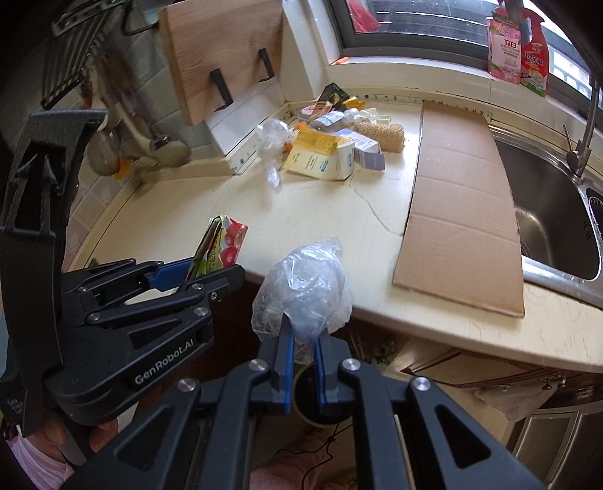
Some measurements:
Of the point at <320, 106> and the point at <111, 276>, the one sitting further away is the point at <320, 106>.
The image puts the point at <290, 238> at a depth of 30 cm.
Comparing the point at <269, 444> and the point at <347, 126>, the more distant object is the point at <269, 444>.
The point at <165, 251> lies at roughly 38 cm from the camera.
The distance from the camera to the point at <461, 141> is 31 cm.
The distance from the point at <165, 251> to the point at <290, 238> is 25 cm.
